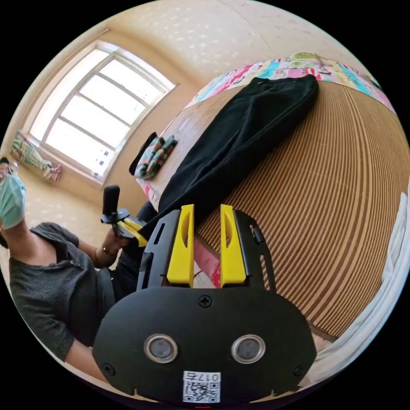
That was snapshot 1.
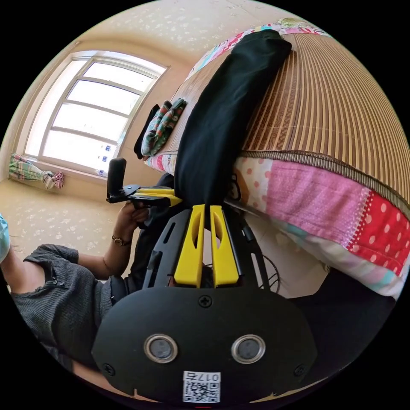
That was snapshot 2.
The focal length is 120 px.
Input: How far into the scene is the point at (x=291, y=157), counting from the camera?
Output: Depth: 0.11 m.
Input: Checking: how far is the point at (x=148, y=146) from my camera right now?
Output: 0.49 m, roughly.
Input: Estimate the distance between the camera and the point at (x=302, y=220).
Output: I'd estimate 0.11 m.
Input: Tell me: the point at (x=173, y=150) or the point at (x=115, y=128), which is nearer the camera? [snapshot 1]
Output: The point at (x=173, y=150), by the look of it.
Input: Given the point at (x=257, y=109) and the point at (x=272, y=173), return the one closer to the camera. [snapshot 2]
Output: Closer: the point at (x=272, y=173)
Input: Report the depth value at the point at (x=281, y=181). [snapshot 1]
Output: It's roughly 0.21 m from the lens.
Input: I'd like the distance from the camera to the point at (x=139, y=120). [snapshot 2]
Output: 1.17 m.
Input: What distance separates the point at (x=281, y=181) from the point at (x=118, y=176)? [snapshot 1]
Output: The distance is about 1.89 m.
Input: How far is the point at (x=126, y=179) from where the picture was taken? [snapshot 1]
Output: About 1.51 m.
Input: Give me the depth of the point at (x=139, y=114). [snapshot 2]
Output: The depth is 1.14 m.
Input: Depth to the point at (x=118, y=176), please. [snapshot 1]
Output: It's 1.42 m away.
